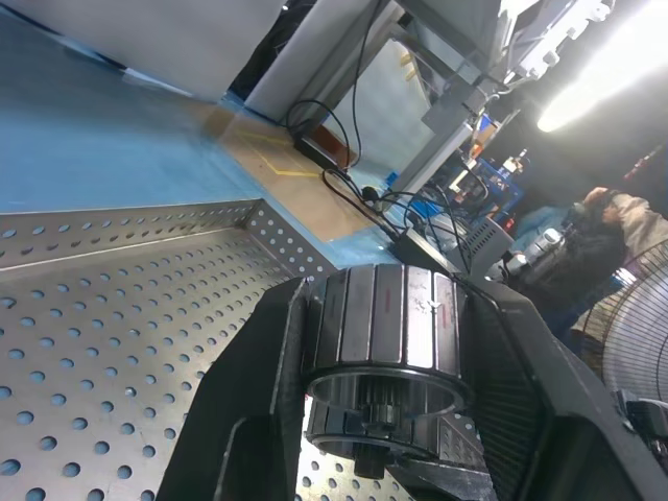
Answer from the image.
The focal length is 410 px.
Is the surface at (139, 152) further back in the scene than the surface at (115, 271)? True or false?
True

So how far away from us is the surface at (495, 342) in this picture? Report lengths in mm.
About 76 mm

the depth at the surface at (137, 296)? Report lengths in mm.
About 252 mm

